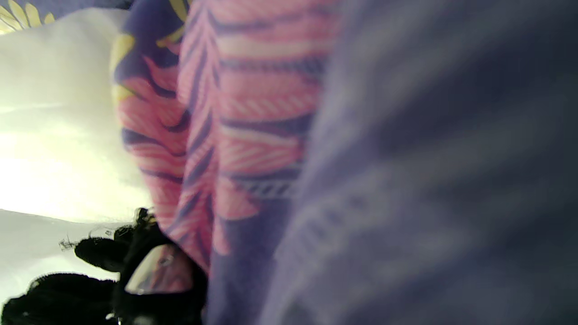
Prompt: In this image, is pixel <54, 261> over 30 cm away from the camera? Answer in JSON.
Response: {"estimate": true}

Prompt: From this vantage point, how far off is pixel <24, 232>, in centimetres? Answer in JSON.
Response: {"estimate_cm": 43.5}

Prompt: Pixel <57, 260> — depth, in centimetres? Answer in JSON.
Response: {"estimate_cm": 46.9}

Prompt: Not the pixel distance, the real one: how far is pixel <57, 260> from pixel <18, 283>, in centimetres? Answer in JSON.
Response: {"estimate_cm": 6.1}

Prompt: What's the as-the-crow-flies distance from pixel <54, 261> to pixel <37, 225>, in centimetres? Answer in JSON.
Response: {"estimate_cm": 7.7}

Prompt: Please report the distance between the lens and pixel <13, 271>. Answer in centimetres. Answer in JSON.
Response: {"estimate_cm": 42.1}

